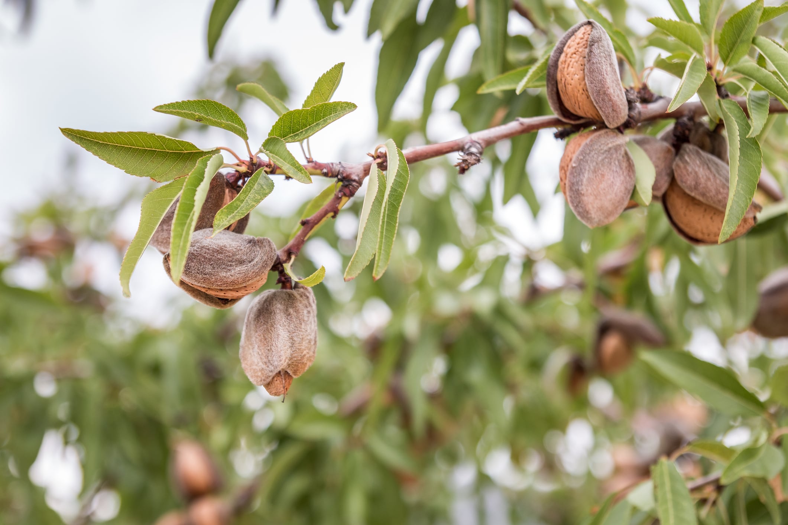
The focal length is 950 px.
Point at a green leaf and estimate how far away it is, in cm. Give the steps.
Location: (140, 153)
Edges: (63, 134), (217, 151)
Apparent size = sqrt((217 - 63)**2 + (151 - 134)**2) = 155 px
Actual size ~ 5.6 cm
Depth = focal length * actual size / apparent size = 950 * 5.6 / 155 = 34.3 cm
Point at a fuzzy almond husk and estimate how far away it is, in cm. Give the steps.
Location: (279, 338)
Edges: (265, 389), (296, 283)
Apparent size = sqrt((296 - 265)**2 + (389 - 283)**2) = 110 px
Actual size ~ 4.0 cm
Depth = focal length * actual size / apparent size = 950 * 4.0 / 110 = 34.5 cm
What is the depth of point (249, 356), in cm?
34.5
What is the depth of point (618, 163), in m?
0.370
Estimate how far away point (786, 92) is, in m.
0.364
